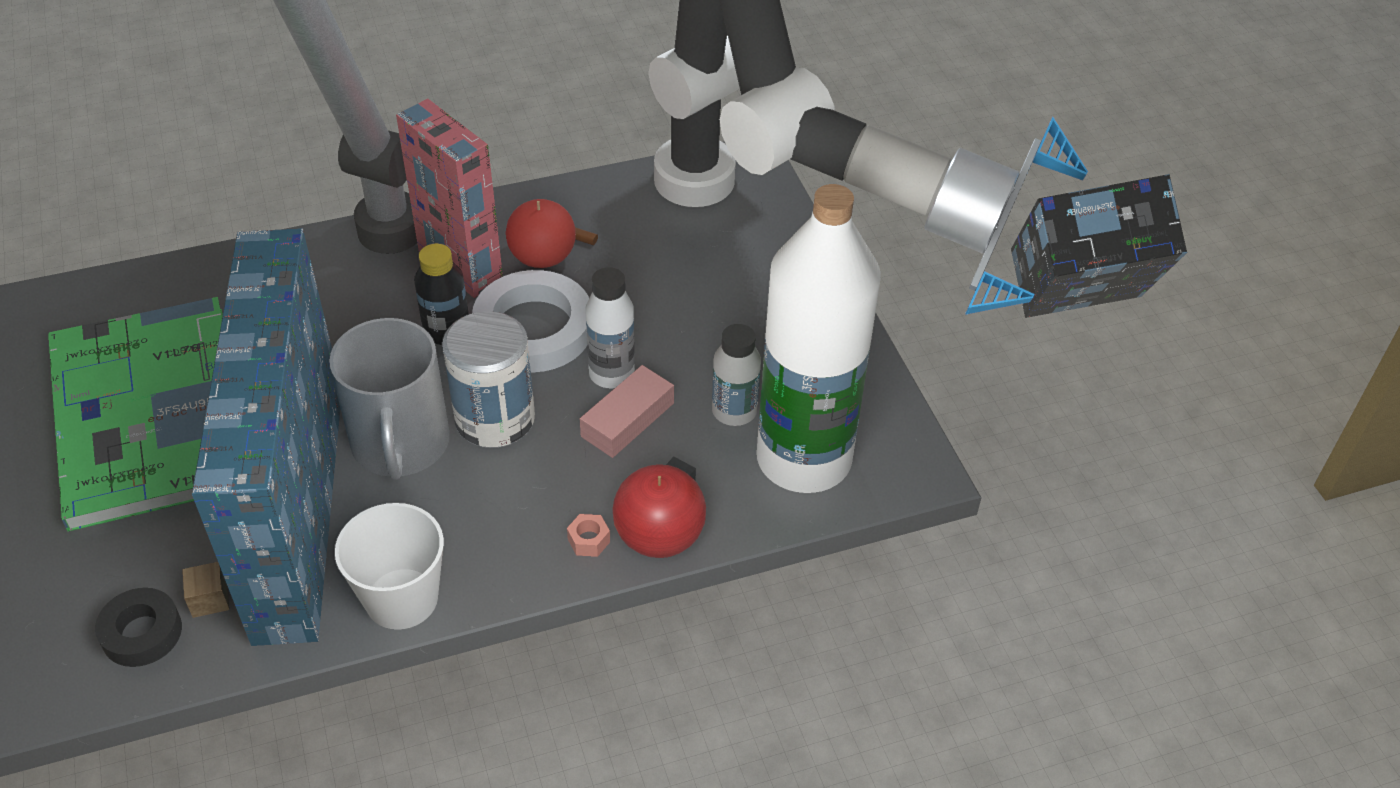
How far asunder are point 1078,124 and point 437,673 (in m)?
1.59

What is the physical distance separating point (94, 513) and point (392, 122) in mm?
1577

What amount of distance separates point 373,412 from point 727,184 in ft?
1.63

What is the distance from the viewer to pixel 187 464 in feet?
4.31

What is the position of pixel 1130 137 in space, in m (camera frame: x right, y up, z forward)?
(0.800, 0.476, 2.751)

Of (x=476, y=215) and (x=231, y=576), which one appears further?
(x=476, y=215)

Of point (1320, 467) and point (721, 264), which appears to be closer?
point (721, 264)

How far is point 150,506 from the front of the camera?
1299mm

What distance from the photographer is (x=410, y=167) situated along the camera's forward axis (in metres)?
1.43

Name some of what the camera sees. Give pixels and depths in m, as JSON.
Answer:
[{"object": "book", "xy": [131, 410], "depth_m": 1.353}, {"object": "box", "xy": [451, 191], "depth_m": 1.390}]

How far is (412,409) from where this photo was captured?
1275 mm

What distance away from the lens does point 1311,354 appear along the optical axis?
2.39 meters

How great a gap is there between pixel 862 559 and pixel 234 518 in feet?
3.88

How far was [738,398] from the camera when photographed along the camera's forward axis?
135.0 cm

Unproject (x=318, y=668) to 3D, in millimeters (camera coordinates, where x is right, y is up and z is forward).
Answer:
(-309, -223, 1201)

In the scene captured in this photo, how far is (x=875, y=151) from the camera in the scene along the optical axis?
1210 millimetres

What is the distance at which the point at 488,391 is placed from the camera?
129.3cm
